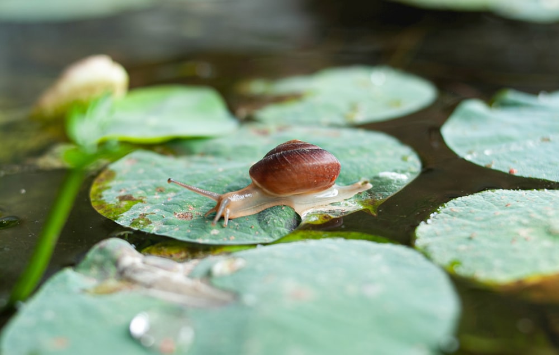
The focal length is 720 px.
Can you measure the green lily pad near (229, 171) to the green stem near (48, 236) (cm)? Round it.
Close to 7 centimeters.

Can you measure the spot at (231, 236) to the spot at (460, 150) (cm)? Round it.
Close to 9 centimeters.

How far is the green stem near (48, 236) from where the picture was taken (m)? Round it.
0.17 meters from the camera.

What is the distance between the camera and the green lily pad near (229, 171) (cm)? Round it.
23 centimeters from the camera.

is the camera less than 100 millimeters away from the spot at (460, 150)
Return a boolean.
False

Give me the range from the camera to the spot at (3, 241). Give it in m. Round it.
Its depth is about 0.20 meters.

